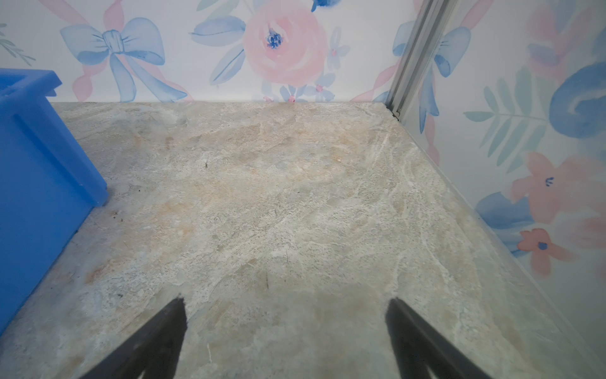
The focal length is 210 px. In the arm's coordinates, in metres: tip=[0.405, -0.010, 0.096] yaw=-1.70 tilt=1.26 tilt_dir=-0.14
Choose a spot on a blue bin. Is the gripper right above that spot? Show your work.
Blue bin: at (53, 186)
Where the gripper would land: (287, 352)
Error right in the image ≈ -0.204 m
Error up in the image ≈ 0.097 m
Image right, in the arm's axes = (cos(yaw), sin(yaw)) = (cos(-1.70), sin(-1.70)) = (-0.129, -0.992)
Image up, in the arm's axes = (-sin(yaw), cos(yaw)) = (0.992, -0.129)
Move = error right × image right + error up × image up = -0.204 × (-0.129, -0.992) + 0.097 × (0.992, -0.129) = (0.123, 0.190) m
Target = tip + move = (0.405, -0.010) + (0.123, 0.190) = (0.528, 0.180) m
Length of the move = √(0.123² + 0.190²) = 0.226 m
Lined up (within 0.02 m)? 0.226 ≥ 0.02, so no
